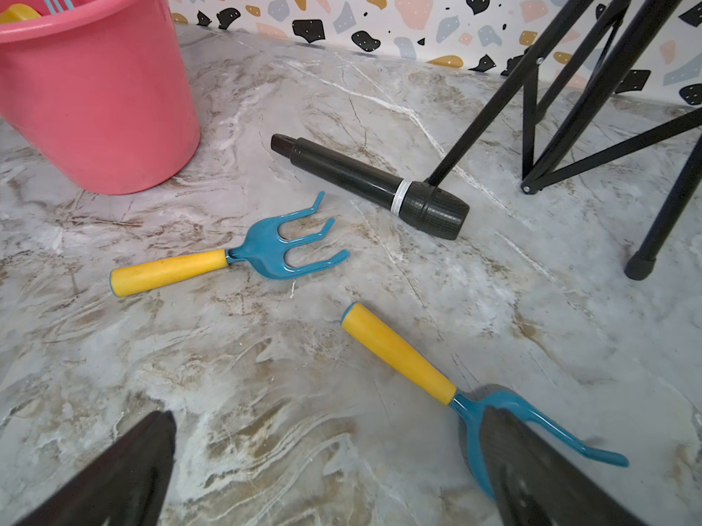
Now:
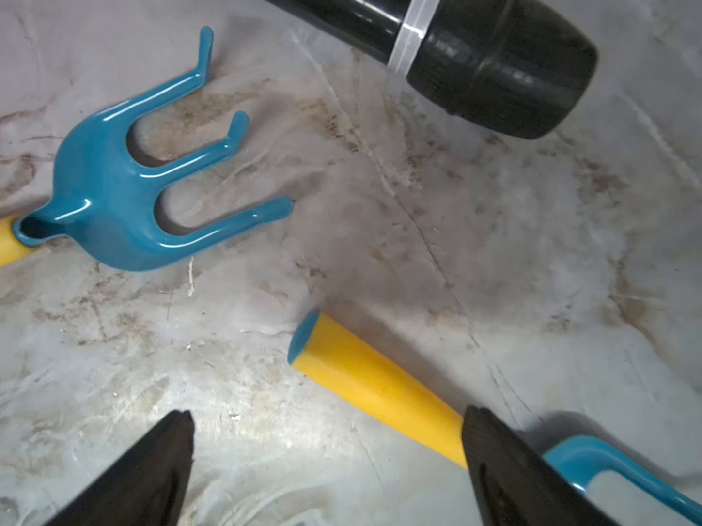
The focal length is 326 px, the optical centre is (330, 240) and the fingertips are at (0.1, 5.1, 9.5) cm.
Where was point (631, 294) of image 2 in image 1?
[524, 322]
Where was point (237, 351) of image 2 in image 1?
[311, 328]
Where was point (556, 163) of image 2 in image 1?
[472, 257]
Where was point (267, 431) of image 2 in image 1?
[322, 376]
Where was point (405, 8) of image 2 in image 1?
[395, 190]
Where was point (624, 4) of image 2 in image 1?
[492, 203]
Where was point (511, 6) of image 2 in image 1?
[433, 189]
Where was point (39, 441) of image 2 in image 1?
[191, 366]
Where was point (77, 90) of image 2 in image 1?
[258, 211]
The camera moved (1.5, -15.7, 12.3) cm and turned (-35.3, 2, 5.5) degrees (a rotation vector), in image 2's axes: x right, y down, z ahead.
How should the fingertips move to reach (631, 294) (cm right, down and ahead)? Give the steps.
In image 1: (524, 322)
Lens distortion: small
With the camera's turn undone = (524, 322) rotated by (35.3, -2, -5.5) degrees = (516, 94)
Parallax in y = 94 - 294 = -200 px
Pixels from centre = 94 - 240 = -146 px
Depth = (focal length · move down - pixels from centre · move ahead) / parallax = (326 · (-15.7) - (-146) · 12.3) / (-200) = (-5118.2 - (-1795.8)) / (-200) = -3322.4 / (-200) = 16.6 cm
Right of the camera ≈ 15.4 cm
Down from the camera ≈ 2.6 cm
From the fingertips = (right, down, depth) - fingertips = (15.4, 2.6, 16.6) - (0.1, 5.1, 9.5) = (15.3, -2.5, 7.1) cm
Between the fingers? no
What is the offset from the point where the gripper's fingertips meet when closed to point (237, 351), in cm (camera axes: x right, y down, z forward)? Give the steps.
In image 1: (311, 328)
Lens distortion: small
With the camera's turn undone = (311, 328) rotated by (35.3, -2, -5.5) degrees = (297, 122)
Parallax in y = 122 - 351 = -229 px
Pixels from centre = 122 - 240 = -118 px
Depth = (focal length · move down - pixels from centre · move ahead) / parallax = (326 · (-15.7) - (-118) · 12.3) / (-229) = (-5118.2 - (-1451.4)) / (-229) = -3666.8 / (-229) = 16.0 cm
Right of the camera ≈ -4.6 cm
Down from the camera ≈ 5.1 cm
From the fingertips = (right, down, depth) - fingertips = (-4.6, 5.1, 16.0) - (0.1, 5.1, 9.5) = (-4.7, 0.0, 6.5) cm
Between the fingers? no
